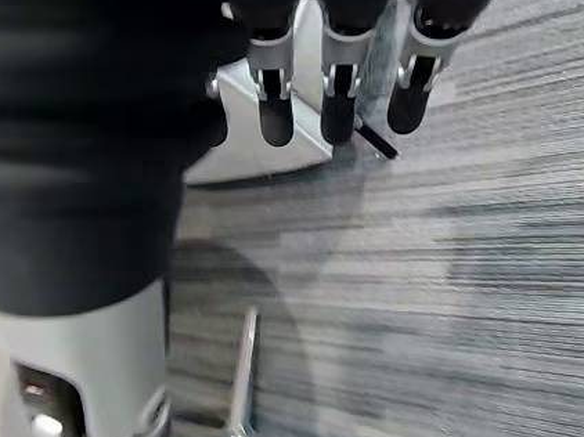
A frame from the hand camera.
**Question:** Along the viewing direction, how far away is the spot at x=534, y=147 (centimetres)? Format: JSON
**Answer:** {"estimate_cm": 62.1}

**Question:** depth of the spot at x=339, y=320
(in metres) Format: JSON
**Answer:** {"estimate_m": 0.731}

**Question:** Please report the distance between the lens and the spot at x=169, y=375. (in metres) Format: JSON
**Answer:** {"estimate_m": 0.924}

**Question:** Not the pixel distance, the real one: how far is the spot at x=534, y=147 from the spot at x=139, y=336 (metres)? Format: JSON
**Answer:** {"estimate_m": 0.663}

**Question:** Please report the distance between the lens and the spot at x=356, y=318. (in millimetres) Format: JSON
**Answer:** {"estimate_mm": 716}

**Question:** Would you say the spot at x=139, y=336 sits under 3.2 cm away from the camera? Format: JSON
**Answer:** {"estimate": false}

